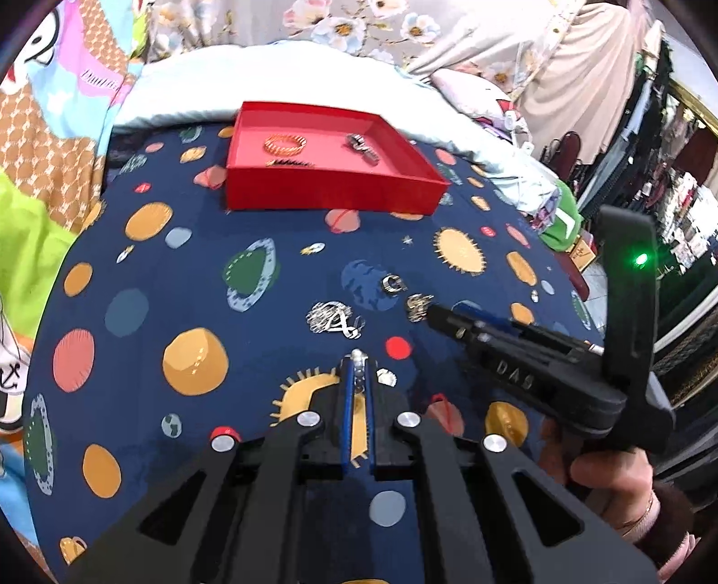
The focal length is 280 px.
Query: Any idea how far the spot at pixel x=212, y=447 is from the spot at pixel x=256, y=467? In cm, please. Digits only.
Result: 1.4
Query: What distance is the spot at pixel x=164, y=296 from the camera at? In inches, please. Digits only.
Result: 6.9
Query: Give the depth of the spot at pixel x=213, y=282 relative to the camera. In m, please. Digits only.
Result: 0.195
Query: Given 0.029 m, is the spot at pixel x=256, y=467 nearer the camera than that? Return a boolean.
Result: False
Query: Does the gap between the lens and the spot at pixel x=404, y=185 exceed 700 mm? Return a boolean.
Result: False
